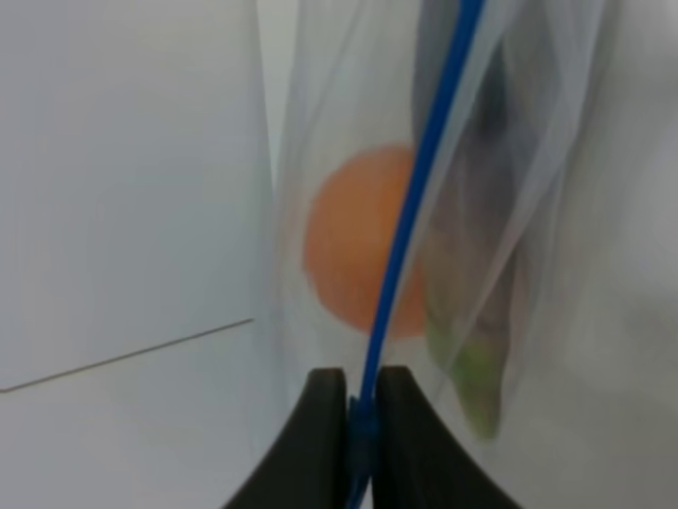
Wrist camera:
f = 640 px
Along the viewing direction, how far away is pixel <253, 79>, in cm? Maybe 43.2 cm.
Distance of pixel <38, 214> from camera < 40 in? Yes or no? yes
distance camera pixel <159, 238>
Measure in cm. 45.6 cm, roughly.
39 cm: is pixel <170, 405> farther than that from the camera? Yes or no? yes
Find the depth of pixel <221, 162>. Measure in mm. Around 449 mm.
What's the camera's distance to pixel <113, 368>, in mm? Its depth is about 492 mm.
